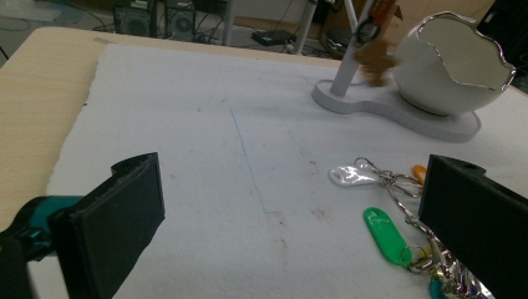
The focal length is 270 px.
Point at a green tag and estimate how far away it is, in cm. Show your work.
Location: (392, 246)
Opposite edges: (368, 208), (405, 265)
Span in pixels = √((405 - 368)² + (265 - 208)²) = 68 px
Real span ≈ 4.7 cm
Depth = focal length · real span / span in pixels = 270 · 4.7 / 68 = 18.7 cm
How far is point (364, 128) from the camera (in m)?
0.315
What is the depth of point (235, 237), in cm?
17.6
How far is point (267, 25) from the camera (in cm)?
239.4
